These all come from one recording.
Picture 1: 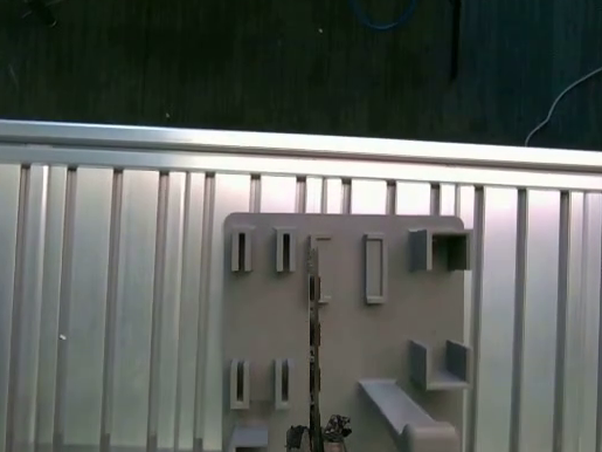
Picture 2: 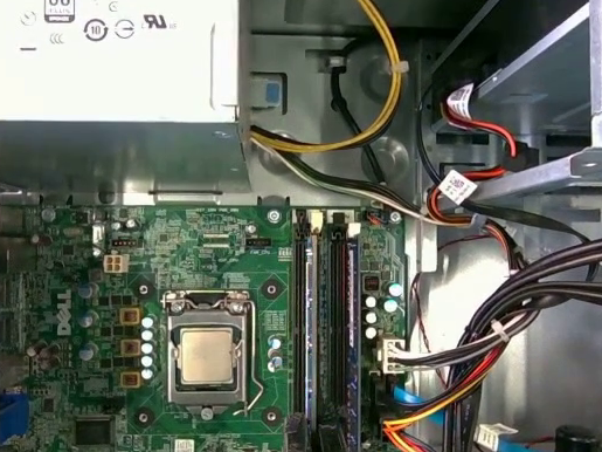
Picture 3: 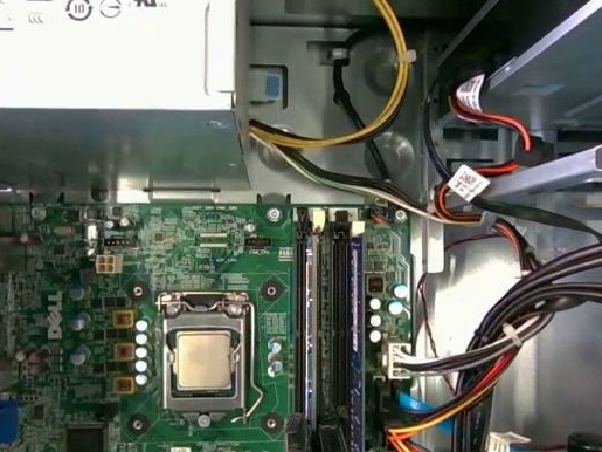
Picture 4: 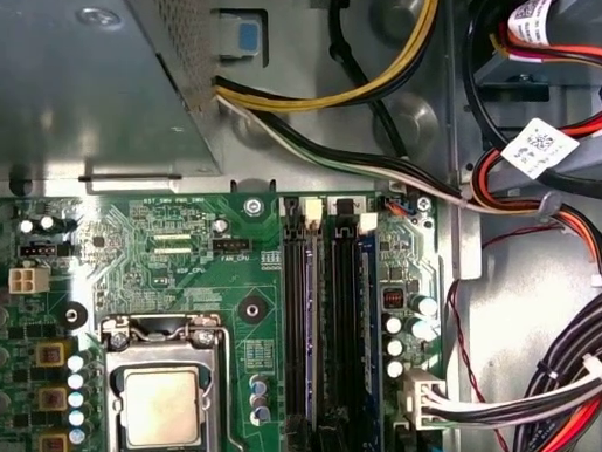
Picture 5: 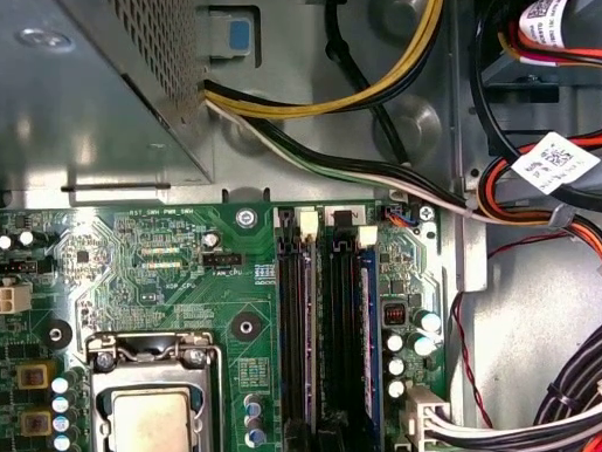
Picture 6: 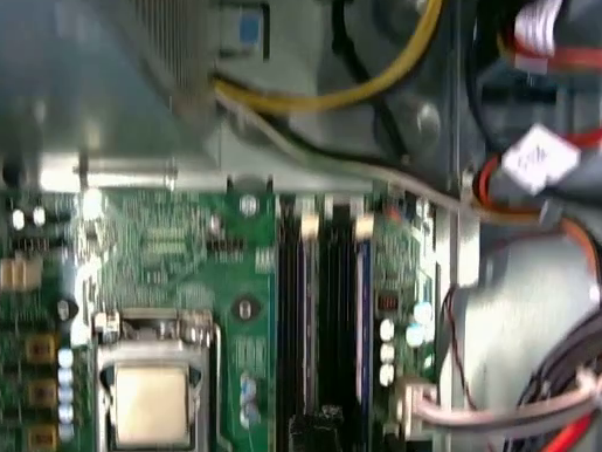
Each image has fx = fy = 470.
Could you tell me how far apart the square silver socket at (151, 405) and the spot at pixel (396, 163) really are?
0.5 ft

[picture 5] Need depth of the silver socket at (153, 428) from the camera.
0.6 ft

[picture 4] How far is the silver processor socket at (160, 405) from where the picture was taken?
0.6 ft

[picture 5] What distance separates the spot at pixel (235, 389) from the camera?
0.6 ft

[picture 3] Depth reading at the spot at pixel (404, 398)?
0.8 ft

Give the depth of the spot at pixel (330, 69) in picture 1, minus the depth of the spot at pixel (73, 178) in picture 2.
3.3 ft

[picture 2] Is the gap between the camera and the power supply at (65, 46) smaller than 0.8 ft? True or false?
True

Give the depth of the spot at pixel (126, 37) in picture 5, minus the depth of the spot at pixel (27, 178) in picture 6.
-0.4 ft

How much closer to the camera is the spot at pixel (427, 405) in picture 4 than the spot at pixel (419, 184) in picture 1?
0.8 ft

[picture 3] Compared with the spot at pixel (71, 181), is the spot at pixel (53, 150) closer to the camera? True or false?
True

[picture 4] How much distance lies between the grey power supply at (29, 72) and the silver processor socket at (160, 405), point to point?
0.5 ft

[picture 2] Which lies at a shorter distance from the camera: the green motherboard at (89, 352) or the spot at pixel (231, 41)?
The spot at pixel (231, 41)

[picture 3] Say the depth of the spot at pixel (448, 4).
0.8 ft

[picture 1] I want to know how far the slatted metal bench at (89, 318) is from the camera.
1.3 ft

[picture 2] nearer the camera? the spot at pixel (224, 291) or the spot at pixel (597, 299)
The spot at pixel (597, 299)

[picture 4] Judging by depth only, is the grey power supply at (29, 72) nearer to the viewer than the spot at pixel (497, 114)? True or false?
True

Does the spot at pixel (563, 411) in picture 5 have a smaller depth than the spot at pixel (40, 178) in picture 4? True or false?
True

